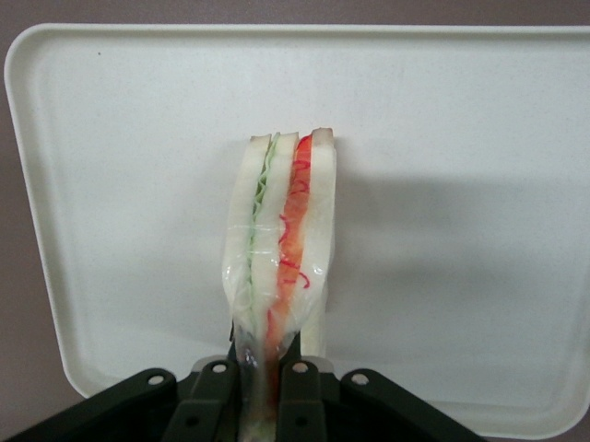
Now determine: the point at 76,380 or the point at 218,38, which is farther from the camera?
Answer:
the point at 76,380
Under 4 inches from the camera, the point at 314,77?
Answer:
no
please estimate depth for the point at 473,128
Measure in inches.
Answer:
8.2 inches
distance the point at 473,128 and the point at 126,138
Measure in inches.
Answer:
8.3 inches
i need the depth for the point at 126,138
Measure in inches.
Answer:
8.9 inches
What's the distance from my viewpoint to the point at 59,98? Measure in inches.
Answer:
8.7 inches
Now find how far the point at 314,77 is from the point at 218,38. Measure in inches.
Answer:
2.3 inches
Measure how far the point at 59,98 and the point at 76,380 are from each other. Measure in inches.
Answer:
8.2 inches
